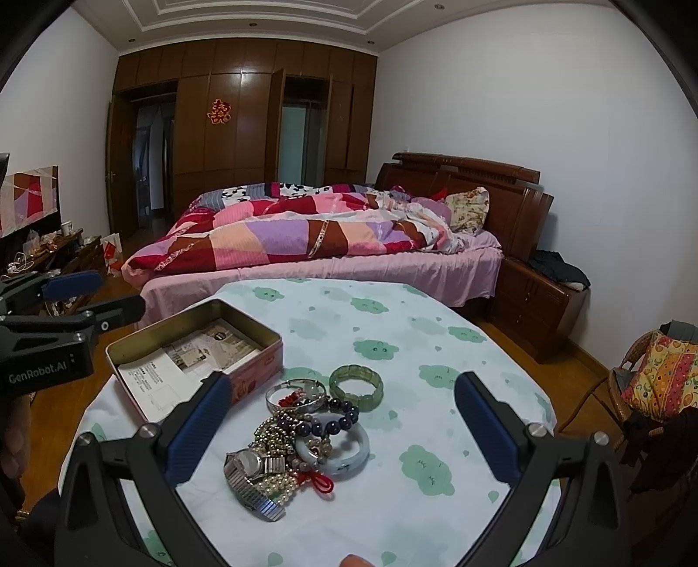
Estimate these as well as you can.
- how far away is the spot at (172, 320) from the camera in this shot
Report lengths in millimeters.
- 321 millimeters
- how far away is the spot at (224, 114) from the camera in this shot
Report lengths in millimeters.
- 2420 millimeters
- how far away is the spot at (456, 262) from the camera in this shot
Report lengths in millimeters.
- 1311 millimeters
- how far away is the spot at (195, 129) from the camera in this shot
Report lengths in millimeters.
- 2361 millimeters
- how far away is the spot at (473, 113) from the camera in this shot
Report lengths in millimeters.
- 1696 millimeters
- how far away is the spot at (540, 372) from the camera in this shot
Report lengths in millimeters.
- 1157 millimeters
